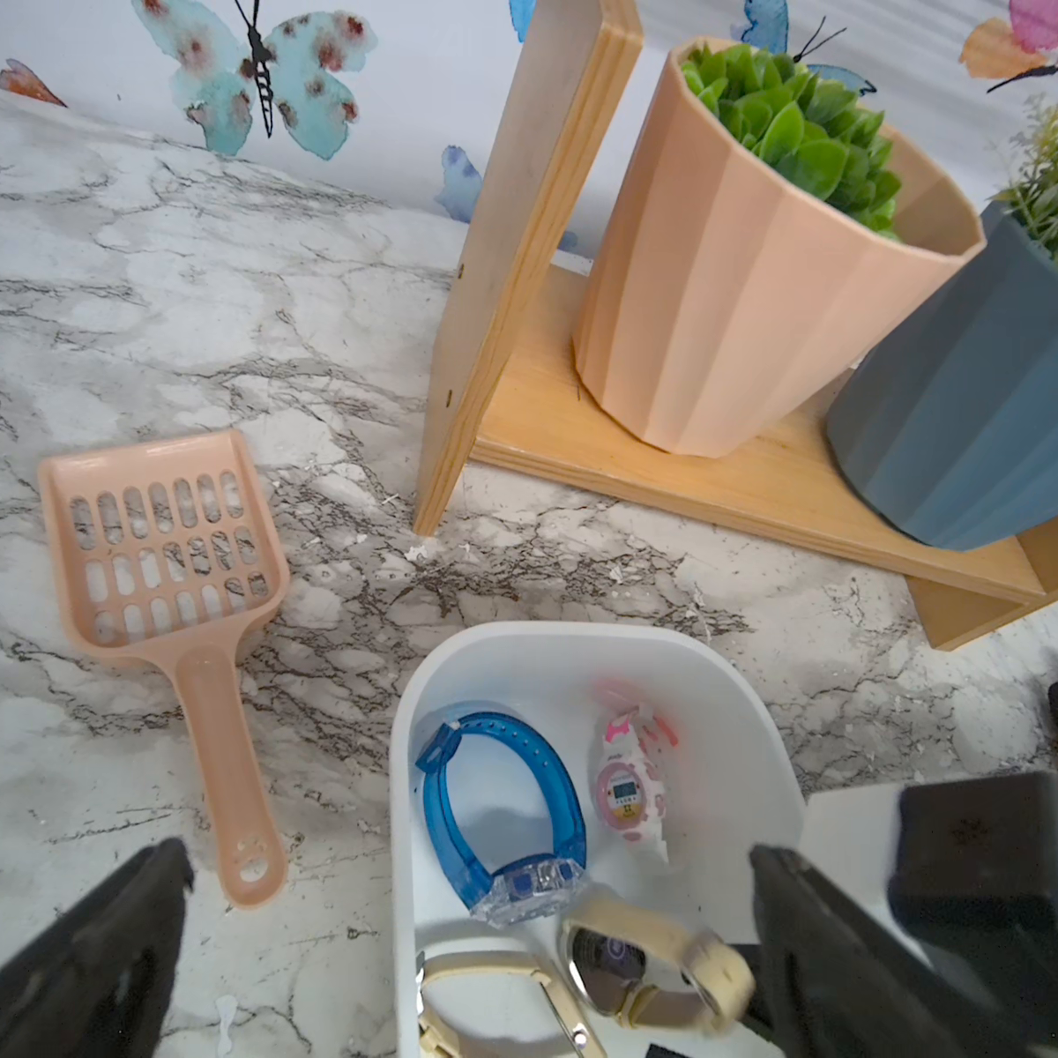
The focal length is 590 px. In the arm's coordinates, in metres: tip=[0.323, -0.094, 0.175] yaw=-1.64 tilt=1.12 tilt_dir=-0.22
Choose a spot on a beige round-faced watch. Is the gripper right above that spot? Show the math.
Beige round-faced watch: pixel (523, 960)
Spot straight below the gripper: (336, 947)
Error right in the picture: about 0.066 m
Error up in the picture: about -0.004 m
Picture right, in the arm's axes = (cos(yaw), sin(yaw)) = (cos(-1.64), sin(-1.64)) = (-0.069, -0.998)
Picture up, in the arm's axes = (-sin(yaw), cos(yaw)) = (0.998, -0.069)
Move = error right * picture right + error up * picture up = 0.066 * (-0.069, -0.998) + (-0.004) * (0.998, -0.069) = (-0.009, -0.066) m
Goal = tip + move = (0.323, -0.094) + (-0.009, -0.066) = (0.314, -0.160) m
Length of the move = sqrt((-0.009)^2 + (-0.066)^2) = 0.067 m
Lined up (within 0.02 m)? 0.067 >= 0.02, so no
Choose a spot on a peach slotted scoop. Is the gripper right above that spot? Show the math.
Peach slotted scoop: pixel (159, 523)
Spot straight below the gripper: (336, 947)
Error right in the picture: about -0.104 m
Error up in the picture: about 0.159 m
Picture right, in the arm's axes = (cos(yaw), sin(yaw)) = (cos(-1.64), sin(-1.64)) = (-0.069, -0.998)
Picture up, in the arm's axes = (-sin(yaw), cos(yaw)) = (0.998, -0.069)
Move = error right * picture right + error up * picture up = -0.104 * (-0.069, -0.998) + 0.159 * (0.998, -0.069) = (0.166, 0.093) m
Goal = tip + move = (0.323, -0.094) + (0.166, 0.093) = (0.489, -0.001) m
Length of the move = sqrt(0.166^2 + 0.093^2) = 0.190 m
Lined up (within 0.02 m)? 0.190 >= 0.02, so no
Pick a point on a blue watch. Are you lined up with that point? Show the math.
Blue watch: pixel (535, 887)
Spot straight below the gripper: (336, 947)
Error right in the picture: about 0.065 m
Error up in the picture: about 0.016 m
Picture right, in the arm's axes = (cos(yaw), sin(yaw)) = (cos(-1.64), sin(-1.64)) = (-0.069, -0.998)
Picture up, in the arm's axes = (-sin(yaw), cos(yaw)) = (0.998, -0.069)
Move = error right * picture right + error up * picture up = 0.065 * (-0.069, -0.998) + 0.016 * (0.998, -0.069) = (0.011, -0.066) m
Goal = tip + move = (0.323, -0.094) + (0.011, -0.066) = (0.334, -0.160) m
Length of the move = sqrt(0.011^2 + (-0.066)^2) = 0.067 m
Lined up (within 0.02 m)? 0.067 >= 0.02, so no
